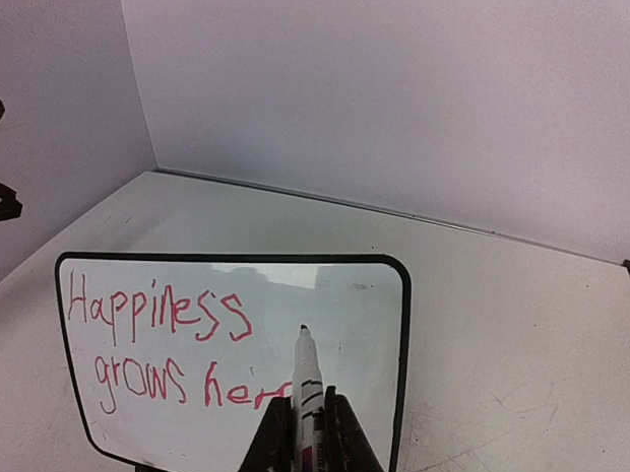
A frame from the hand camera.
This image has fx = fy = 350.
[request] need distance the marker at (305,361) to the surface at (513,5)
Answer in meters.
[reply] 0.524 m
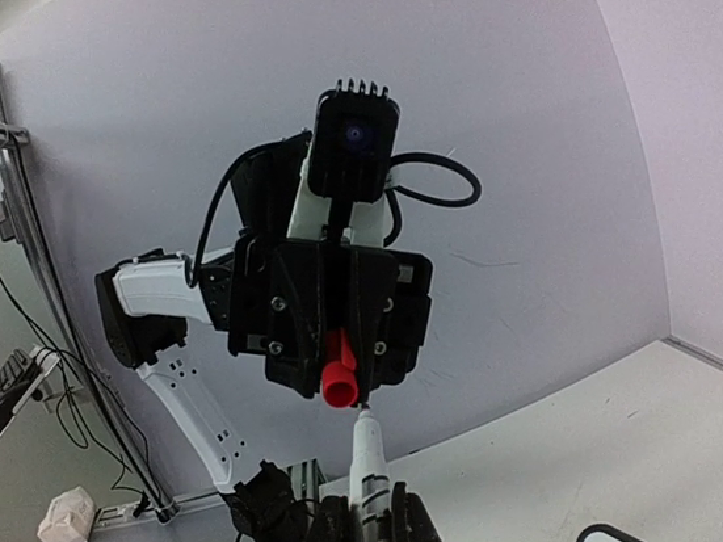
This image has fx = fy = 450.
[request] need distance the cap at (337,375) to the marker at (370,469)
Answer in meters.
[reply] 0.041 m
